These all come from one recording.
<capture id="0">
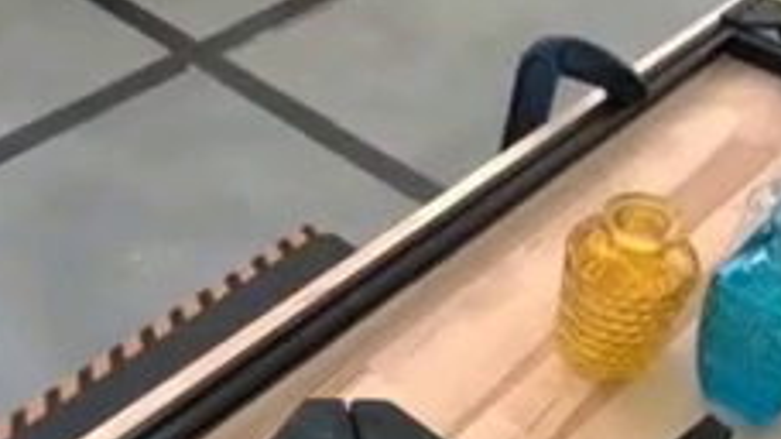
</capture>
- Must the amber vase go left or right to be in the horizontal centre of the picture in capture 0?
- left
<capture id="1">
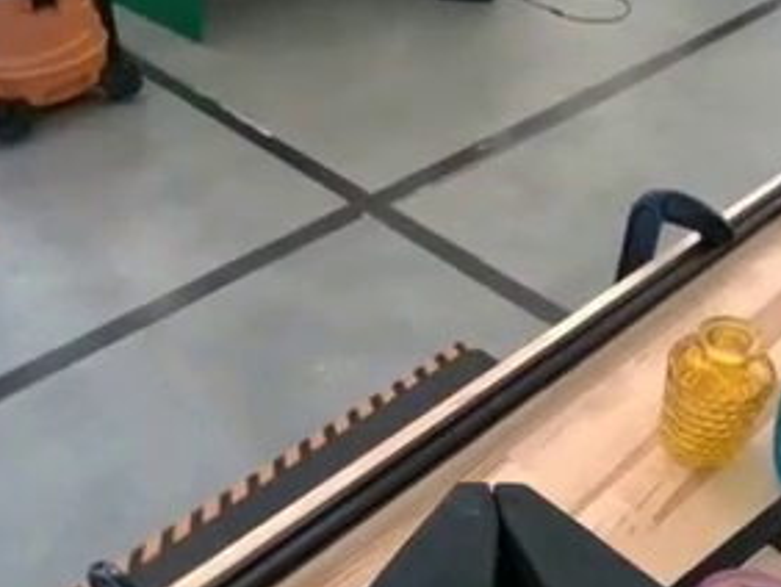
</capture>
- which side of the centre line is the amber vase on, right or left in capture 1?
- right
